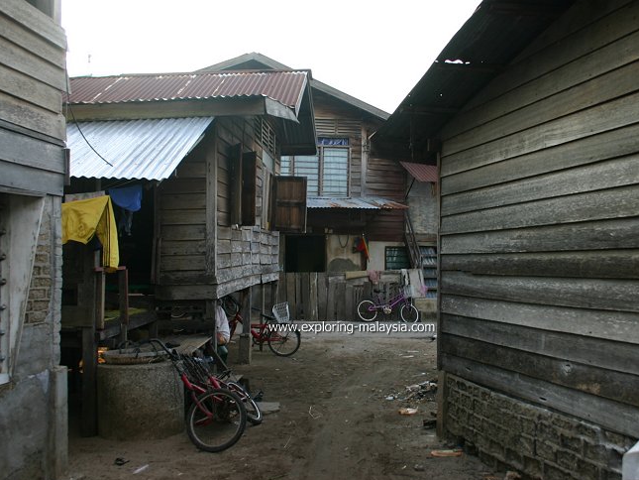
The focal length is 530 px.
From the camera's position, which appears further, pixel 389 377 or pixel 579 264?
pixel 389 377

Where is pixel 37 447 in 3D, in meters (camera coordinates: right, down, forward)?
(-2.55, 1.88, 4.93)

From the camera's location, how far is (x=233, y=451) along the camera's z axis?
20.3 feet

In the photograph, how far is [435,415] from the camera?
291 inches

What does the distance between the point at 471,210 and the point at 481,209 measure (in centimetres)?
22

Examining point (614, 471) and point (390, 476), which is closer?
point (614, 471)

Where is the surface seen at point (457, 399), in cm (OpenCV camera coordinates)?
(162, 186, 612)

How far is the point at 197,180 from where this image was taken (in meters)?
8.35

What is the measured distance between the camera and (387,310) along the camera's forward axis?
1742 cm

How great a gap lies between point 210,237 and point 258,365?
4.23 metres

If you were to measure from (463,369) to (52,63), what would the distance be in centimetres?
532

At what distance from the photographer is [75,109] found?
9.57 metres

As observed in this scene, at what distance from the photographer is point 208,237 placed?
8.23 meters

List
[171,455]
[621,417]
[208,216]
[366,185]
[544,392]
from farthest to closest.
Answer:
[366,185], [208,216], [171,455], [544,392], [621,417]

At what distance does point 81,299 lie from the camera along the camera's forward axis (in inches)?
270

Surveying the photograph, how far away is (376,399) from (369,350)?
4655mm

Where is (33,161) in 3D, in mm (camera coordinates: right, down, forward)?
(-2544, -703, 4818)

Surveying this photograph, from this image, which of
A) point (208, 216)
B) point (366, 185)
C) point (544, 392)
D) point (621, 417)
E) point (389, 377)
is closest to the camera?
point (621, 417)

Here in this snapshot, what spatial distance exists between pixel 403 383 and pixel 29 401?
650cm

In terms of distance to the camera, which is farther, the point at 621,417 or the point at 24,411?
the point at 24,411

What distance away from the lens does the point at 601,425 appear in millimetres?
3982

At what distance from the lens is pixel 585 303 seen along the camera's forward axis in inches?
163

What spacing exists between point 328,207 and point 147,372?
1199cm
